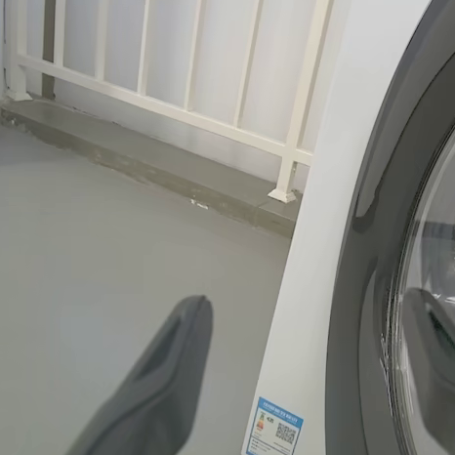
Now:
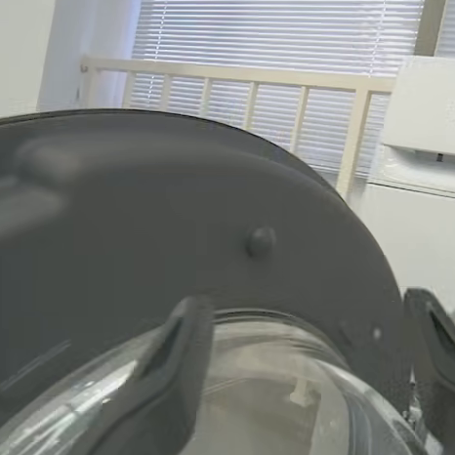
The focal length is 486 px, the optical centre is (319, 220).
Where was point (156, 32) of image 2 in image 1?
out of view
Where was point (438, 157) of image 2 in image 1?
out of view
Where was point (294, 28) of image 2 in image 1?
out of view
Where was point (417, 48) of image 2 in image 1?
out of view
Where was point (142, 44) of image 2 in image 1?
out of view
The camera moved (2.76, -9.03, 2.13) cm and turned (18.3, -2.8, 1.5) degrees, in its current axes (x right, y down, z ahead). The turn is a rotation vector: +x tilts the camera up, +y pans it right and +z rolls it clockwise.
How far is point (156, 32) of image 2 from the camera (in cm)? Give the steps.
Same point in image 1: out of view, so can't triangulate
Depth by eye ≈ 125.8 cm
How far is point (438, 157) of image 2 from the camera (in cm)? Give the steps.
Same point in image 1: out of view, so can't triangulate
Depth by eye ≈ 41.8 cm
